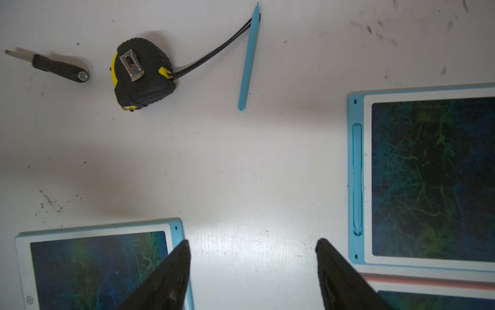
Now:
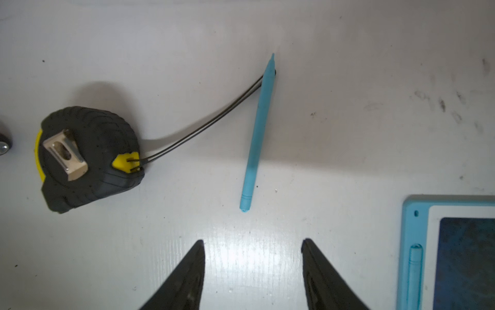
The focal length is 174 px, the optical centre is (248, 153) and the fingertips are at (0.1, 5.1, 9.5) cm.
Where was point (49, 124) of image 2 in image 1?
[121, 48]
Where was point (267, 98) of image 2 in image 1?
[255, 32]
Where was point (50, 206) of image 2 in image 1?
[119, 101]
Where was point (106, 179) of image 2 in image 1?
[154, 80]
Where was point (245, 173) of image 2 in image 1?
[241, 84]
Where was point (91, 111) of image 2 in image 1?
[147, 39]
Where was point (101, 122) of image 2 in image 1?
[152, 45]
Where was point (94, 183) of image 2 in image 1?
[147, 81]
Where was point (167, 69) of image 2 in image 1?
[192, 19]
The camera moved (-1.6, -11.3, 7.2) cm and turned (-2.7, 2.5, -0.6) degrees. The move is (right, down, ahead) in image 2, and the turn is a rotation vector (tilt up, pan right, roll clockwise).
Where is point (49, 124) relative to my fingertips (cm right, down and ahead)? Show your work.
Match in image 1: (121, 48)
Lens distortion: small, but non-square pixels can throw off triangulation
Depth by eye ≈ 13.1 cm
Right of the camera ≈ -15.1 cm
Down from the camera ≈ -2.0 cm
Offset = (right, down, depth) − fingertips = (-15.1, -2.0, 13.1) − (0.1, 5.1, 9.5) = (-15.2, -7.1, 3.6) cm
Between the fingers? no
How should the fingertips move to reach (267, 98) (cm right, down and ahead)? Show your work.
Match in image 1: (255, 32)
Lens distortion: small, but non-square pixels can throw off triangulation
Depth by eye ≈ 14.0 cm
Right of the camera ≈ 1.5 cm
Down from the camera ≈ -4.1 cm
Offset = (right, down, depth) − fingertips = (1.5, -4.1, 14.0) − (0.1, 5.1, 9.5) = (1.4, -9.2, 4.5) cm
Between the fingers? no
